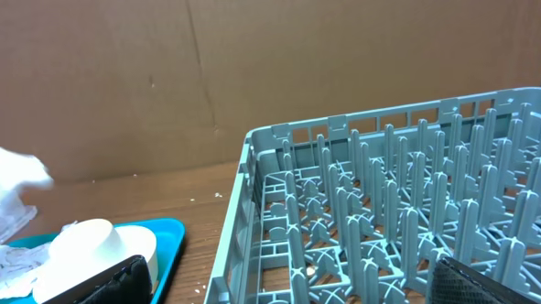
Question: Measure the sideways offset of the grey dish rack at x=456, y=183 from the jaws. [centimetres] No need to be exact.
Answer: right by 21 centimetres

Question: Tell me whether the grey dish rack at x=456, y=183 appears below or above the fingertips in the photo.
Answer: above

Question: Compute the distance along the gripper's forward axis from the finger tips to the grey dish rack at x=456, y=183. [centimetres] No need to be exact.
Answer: 26 centimetres

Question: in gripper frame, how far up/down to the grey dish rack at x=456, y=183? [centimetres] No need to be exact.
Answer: down by 11 centimetres

